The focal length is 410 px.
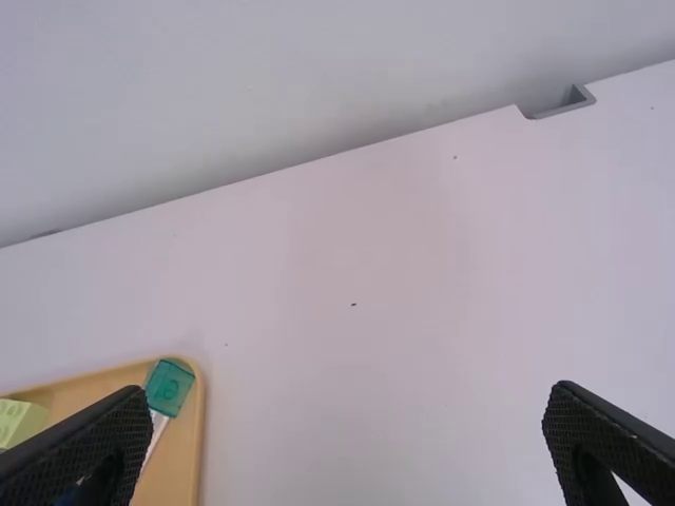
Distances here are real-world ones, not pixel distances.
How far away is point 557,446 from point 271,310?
0.867 feet

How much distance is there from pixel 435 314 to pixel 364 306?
5.3 centimetres

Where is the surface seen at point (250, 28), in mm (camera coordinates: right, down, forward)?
(-81, -192, 344)

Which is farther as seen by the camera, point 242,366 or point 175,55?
point 175,55

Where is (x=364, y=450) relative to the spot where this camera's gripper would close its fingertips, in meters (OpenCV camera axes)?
(0.011, 0.086, 0.159)

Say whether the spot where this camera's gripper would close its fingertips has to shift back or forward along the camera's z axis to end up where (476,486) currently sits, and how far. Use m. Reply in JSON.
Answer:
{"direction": "forward", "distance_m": 0.135}

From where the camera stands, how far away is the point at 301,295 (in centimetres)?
33.3

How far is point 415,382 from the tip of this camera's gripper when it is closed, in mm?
189

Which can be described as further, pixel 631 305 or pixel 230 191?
pixel 230 191

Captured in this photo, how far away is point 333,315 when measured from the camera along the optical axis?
316 millimetres

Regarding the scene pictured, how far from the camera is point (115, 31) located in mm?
331

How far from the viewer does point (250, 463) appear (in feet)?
0.869

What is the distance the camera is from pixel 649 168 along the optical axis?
32.9 cm

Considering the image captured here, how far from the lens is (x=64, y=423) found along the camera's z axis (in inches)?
2.87

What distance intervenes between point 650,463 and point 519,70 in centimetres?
42.5

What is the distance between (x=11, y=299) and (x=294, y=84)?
1.167 ft

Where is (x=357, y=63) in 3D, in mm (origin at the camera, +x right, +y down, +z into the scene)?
(10, -180, 381)

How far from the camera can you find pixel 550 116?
39.0 cm

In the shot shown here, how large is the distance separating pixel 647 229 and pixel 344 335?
0.234m

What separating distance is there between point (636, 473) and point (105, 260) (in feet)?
1.486

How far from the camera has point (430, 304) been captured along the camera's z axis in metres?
0.302

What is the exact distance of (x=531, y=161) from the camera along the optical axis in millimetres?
361

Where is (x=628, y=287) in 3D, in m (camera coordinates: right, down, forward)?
(0.190, 0.020, 0.276)

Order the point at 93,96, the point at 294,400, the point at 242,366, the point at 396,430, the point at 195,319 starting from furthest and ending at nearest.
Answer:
the point at 93,96, the point at 195,319, the point at 242,366, the point at 294,400, the point at 396,430

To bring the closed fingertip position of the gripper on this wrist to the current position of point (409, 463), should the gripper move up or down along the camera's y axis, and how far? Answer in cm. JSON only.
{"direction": "down", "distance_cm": 8.9}

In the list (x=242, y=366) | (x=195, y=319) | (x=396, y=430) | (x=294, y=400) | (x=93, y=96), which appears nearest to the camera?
(x=396, y=430)

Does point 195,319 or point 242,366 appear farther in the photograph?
point 195,319
